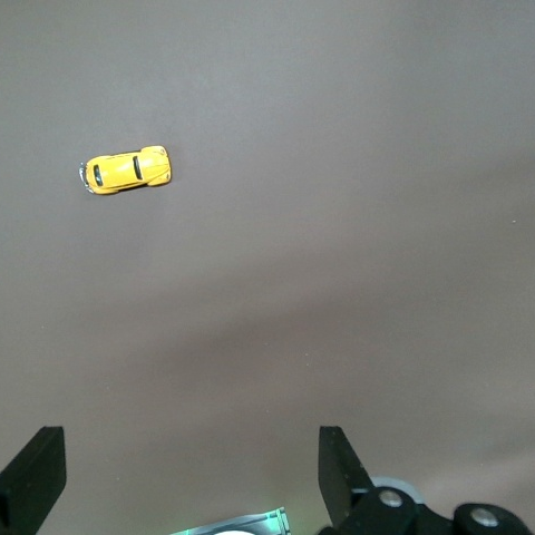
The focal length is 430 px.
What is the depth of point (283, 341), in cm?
62.1
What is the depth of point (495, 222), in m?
0.60
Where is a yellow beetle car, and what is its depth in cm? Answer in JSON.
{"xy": [107, 175], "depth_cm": 53.2}
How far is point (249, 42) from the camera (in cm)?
53.4
